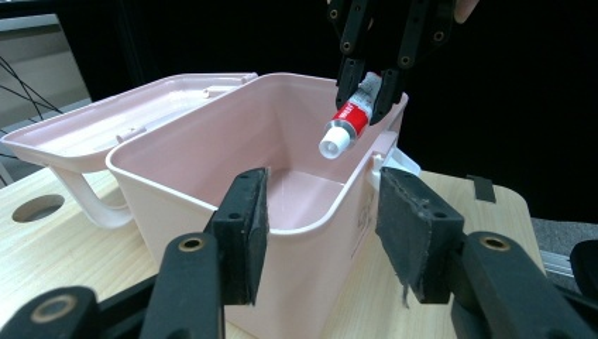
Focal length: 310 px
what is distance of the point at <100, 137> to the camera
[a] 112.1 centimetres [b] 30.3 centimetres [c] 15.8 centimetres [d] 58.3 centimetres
[b]
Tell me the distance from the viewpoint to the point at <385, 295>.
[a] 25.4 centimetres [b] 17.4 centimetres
[a]
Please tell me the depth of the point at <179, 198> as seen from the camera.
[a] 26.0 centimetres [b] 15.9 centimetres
[b]
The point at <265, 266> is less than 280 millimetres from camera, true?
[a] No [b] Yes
[b]
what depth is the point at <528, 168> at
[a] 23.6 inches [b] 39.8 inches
[b]
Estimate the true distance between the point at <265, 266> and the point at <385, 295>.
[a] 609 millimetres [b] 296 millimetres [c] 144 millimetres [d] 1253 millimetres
[c]
